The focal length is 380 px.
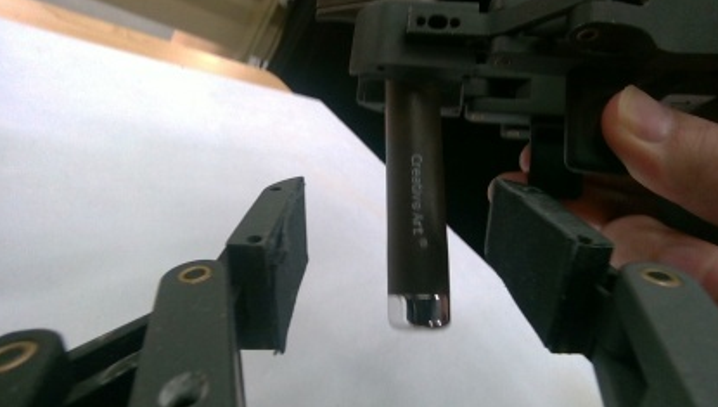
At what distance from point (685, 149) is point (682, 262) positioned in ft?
0.108

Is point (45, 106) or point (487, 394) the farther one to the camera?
point (487, 394)

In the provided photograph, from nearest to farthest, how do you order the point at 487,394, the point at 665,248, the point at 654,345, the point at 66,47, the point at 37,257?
the point at 654,345 < the point at 665,248 < the point at 37,257 < the point at 487,394 < the point at 66,47

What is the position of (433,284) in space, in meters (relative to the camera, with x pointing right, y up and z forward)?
(0.022, -0.024, 0.112)

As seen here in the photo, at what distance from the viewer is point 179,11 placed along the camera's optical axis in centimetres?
135.1

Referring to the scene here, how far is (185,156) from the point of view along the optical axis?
243mm

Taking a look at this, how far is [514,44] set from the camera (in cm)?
10.4

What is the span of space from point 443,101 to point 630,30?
0.057 meters

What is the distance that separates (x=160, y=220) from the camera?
189 mm

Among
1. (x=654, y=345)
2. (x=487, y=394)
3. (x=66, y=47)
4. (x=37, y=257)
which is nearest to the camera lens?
(x=654, y=345)

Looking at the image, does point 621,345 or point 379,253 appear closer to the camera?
point 621,345

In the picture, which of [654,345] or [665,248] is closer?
[654,345]

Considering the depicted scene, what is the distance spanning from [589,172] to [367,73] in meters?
0.073

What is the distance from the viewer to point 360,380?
185 mm

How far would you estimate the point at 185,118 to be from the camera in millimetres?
278

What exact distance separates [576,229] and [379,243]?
22.4 centimetres

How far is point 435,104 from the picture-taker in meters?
0.123

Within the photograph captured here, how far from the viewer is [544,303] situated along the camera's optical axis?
0.083 meters

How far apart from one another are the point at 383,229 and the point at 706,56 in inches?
9.53

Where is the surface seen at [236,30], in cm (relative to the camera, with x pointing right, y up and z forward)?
(-48.4, 68.2, 147.2)

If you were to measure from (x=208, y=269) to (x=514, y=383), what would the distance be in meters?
0.254

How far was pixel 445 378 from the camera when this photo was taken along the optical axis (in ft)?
0.728

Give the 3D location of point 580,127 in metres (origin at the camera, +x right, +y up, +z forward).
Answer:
(0.063, 0.022, 0.107)
